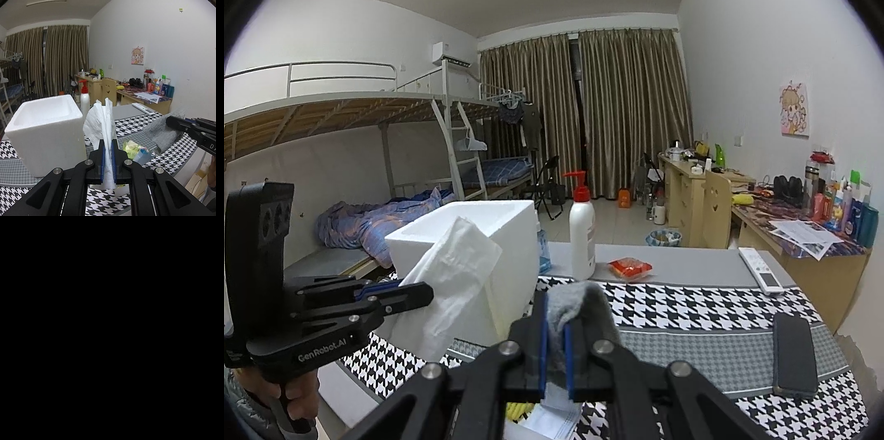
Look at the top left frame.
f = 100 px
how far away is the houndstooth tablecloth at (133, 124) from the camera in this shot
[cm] Approximately 40.5 cm.
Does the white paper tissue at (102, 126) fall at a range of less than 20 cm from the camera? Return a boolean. True
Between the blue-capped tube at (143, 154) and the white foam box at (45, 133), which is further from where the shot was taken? The blue-capped tube.
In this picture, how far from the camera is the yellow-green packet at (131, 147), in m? Approximately 0.248 m.
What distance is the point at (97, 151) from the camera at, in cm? Approximately 8.0 cm.
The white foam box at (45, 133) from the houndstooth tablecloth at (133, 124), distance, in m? Approximately 0.339 m.
